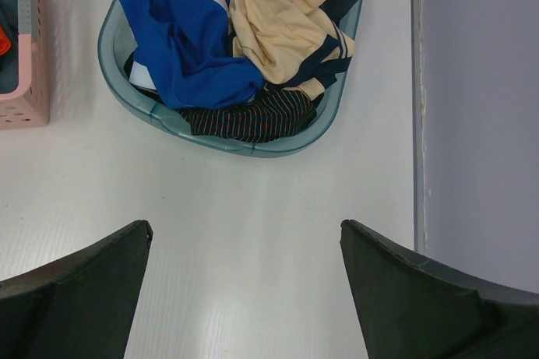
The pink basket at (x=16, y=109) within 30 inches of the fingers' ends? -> yes
